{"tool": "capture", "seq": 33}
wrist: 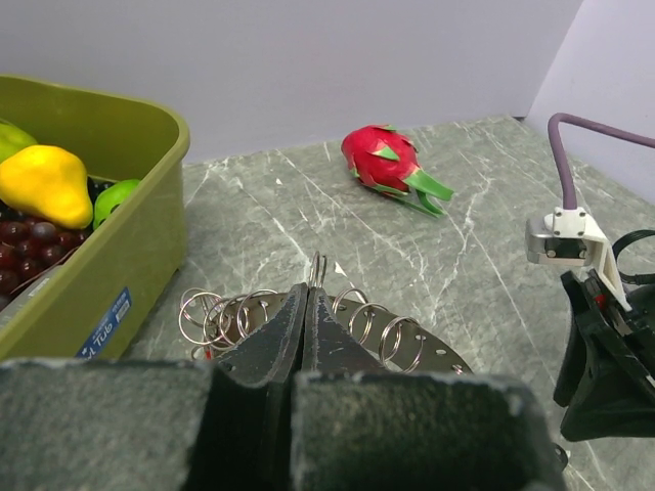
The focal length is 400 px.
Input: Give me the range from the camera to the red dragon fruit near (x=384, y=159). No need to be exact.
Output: ~57 centimetres.
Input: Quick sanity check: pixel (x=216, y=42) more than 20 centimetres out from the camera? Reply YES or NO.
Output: YES.
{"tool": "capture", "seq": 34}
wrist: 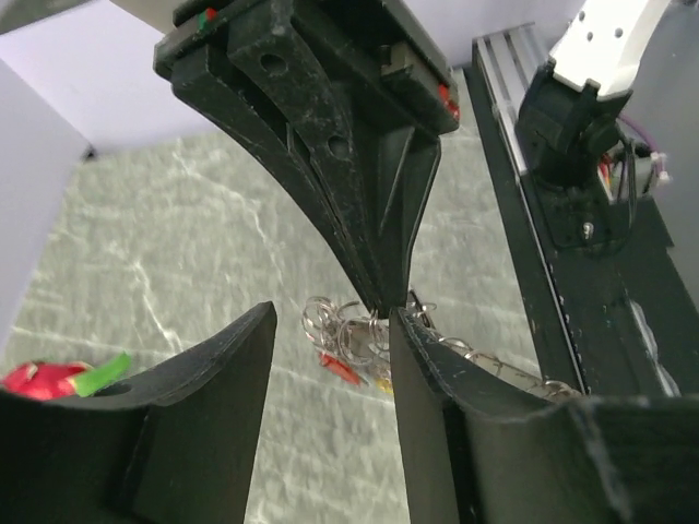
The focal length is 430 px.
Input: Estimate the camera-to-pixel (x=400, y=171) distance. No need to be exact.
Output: ~17 centimetres.
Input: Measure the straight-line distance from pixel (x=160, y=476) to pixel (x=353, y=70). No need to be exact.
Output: ~12 centimetres.
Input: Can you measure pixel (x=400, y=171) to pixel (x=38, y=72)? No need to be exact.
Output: ~77 centimetres.
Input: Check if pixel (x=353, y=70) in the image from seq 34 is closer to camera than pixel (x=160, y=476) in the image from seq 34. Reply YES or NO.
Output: NO.
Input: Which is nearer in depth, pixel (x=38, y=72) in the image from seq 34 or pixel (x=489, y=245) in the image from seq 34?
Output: Pixel (x=489, y=245) in the image from seq 34.
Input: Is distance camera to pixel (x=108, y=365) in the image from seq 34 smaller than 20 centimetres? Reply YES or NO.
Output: NO.
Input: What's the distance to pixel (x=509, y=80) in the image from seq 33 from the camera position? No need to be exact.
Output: ~83 centimetres.
